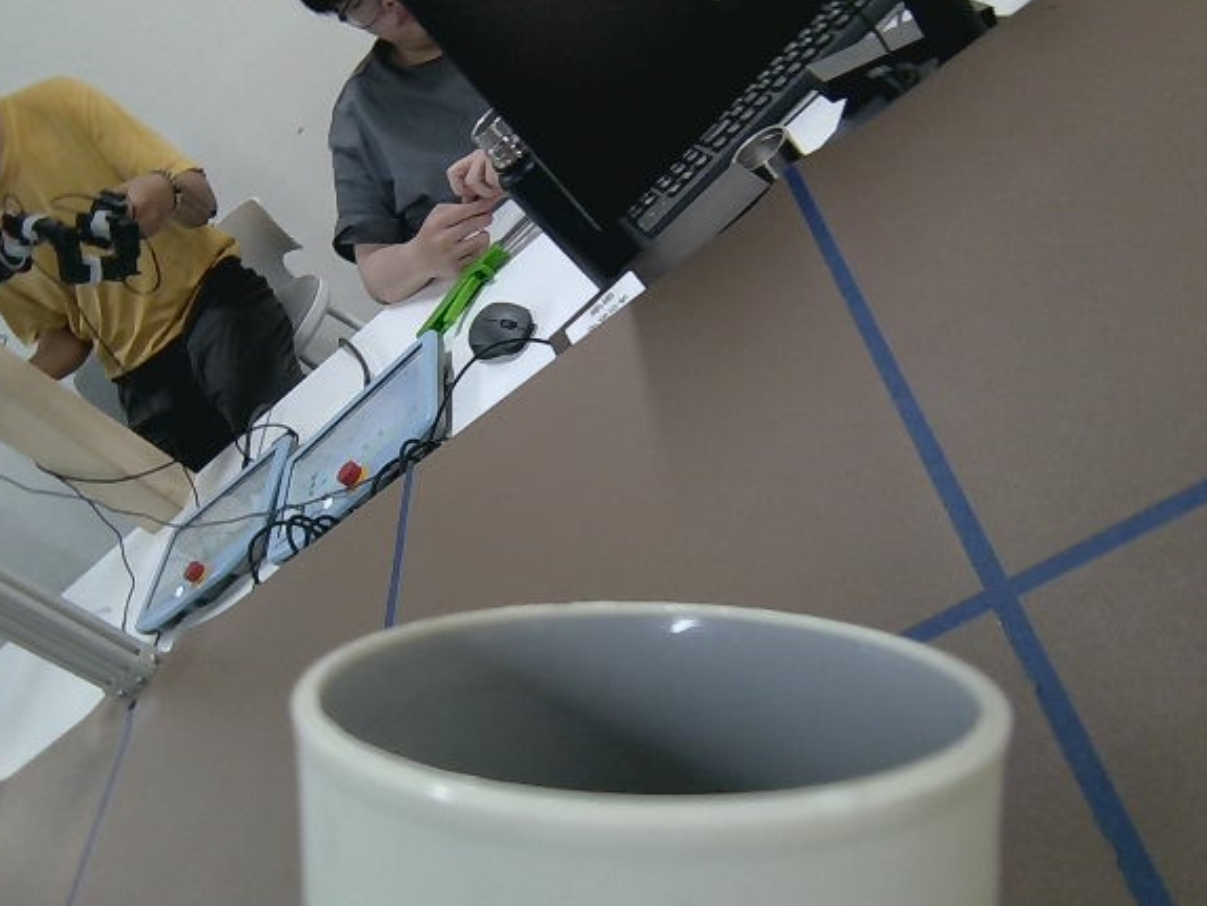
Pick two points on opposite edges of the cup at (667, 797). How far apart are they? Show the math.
True size ~ 7.1 cm
Edge pixels: (301, 797), (999, 797)
Size in the image = 999 - 301 = 698 px
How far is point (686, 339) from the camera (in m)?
0.668
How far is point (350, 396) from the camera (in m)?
1.410
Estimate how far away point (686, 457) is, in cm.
59.1
